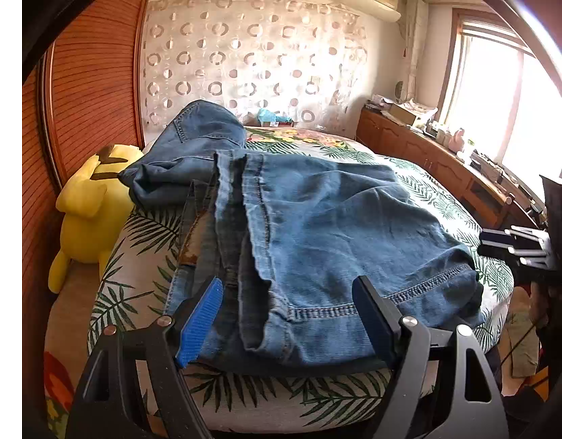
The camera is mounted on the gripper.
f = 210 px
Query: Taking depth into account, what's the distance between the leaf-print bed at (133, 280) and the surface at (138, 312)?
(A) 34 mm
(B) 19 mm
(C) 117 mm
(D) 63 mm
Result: (A) 34 mm
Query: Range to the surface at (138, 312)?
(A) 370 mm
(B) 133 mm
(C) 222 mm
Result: (B) 133 mm
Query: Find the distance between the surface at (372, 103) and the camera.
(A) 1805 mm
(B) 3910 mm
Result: (A) 1805 mm
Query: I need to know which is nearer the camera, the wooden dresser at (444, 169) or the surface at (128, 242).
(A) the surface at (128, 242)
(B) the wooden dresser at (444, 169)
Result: (A) the surface at (128, 242)
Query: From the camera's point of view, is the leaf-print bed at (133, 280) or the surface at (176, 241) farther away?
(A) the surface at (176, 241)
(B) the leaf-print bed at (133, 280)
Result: (A) the surface at (176, 241)
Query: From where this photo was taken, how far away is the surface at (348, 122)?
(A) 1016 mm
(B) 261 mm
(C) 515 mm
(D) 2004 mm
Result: (D) 2004 mm
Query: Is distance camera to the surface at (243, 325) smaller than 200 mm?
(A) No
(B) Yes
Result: (B) Yes
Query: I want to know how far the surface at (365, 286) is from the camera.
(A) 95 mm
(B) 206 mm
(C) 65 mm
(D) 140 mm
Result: (A) 95 mm
